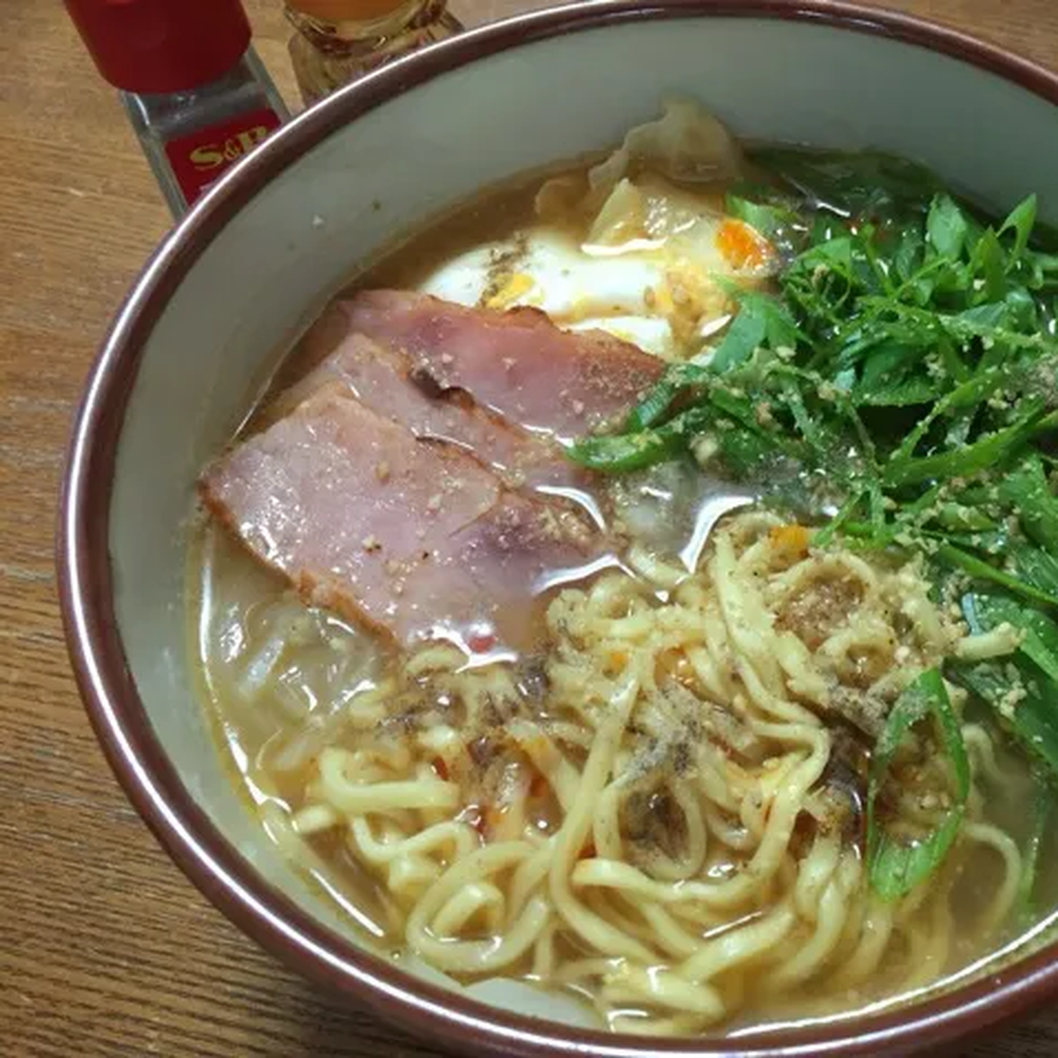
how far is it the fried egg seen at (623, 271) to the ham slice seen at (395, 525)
Around 2.3 inches
